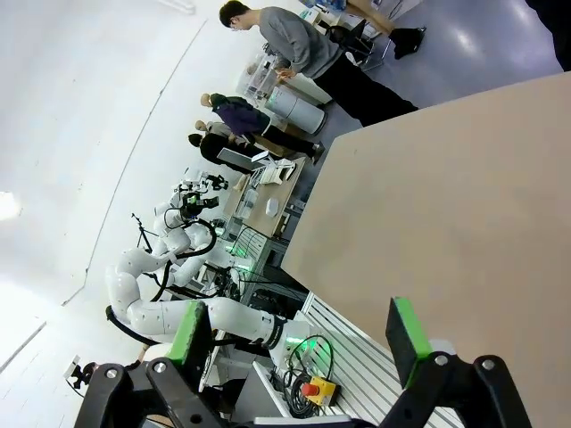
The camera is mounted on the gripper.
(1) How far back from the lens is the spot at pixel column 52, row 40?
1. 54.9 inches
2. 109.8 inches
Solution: 2
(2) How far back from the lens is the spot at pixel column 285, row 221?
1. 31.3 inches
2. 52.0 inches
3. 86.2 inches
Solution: 3
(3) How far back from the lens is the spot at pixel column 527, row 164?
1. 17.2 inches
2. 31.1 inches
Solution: 1
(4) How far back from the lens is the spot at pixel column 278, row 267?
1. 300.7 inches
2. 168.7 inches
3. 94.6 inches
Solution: 3
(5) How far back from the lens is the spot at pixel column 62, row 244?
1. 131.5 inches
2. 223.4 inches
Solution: 1
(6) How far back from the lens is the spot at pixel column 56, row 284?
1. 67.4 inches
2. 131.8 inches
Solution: 2
